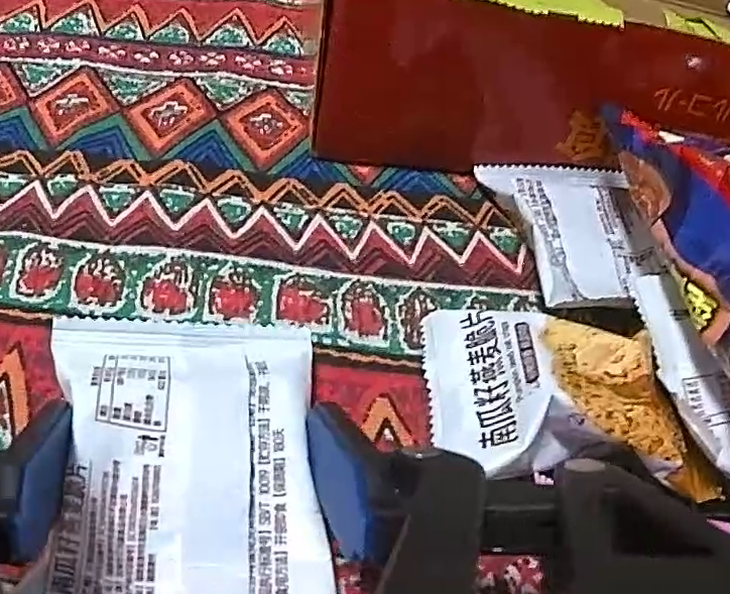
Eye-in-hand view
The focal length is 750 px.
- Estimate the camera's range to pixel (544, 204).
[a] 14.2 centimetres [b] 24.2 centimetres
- b
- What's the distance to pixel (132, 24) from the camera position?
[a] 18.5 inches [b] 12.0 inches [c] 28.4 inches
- b
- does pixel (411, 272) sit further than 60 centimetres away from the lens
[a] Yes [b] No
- b
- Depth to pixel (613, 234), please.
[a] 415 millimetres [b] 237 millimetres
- b
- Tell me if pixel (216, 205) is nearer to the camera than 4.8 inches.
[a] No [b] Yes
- a
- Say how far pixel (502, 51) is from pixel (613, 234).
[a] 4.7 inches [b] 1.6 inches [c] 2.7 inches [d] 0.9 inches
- c
